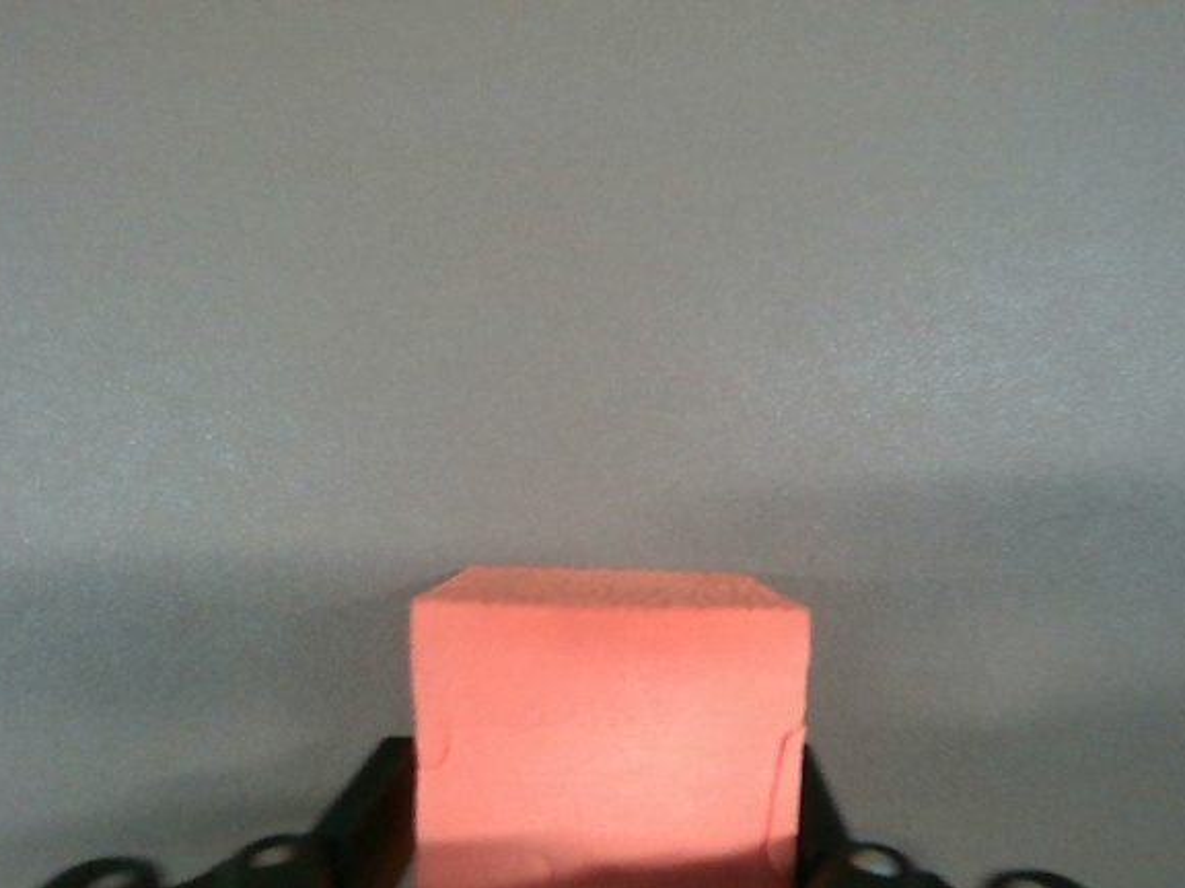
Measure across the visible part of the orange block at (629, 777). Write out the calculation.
Physical span ≈ 5.3 cm
Opposite edges: (418, 777), (799, 777)
Span in the image = 799 - 418 = 381 px
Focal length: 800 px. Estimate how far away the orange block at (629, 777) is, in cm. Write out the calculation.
Distance = focal length * physical span / span in the image = 800 * 5.3 / 381 = 11.1 cm
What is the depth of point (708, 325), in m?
0.172
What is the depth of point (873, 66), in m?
0.173
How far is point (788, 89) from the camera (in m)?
0.173
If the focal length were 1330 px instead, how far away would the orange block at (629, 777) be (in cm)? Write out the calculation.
Distance = focal length * physical span / span in the image = 1330 * 5.3 / 381 = 18.5 cm
